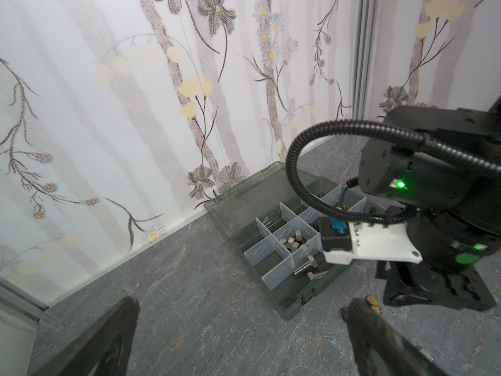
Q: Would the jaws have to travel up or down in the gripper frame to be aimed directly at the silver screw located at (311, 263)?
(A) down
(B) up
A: (A)
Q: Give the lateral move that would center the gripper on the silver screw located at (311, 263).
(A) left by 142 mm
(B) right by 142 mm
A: (B)
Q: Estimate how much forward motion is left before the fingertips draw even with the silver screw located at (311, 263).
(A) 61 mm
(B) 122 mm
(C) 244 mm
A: (C)
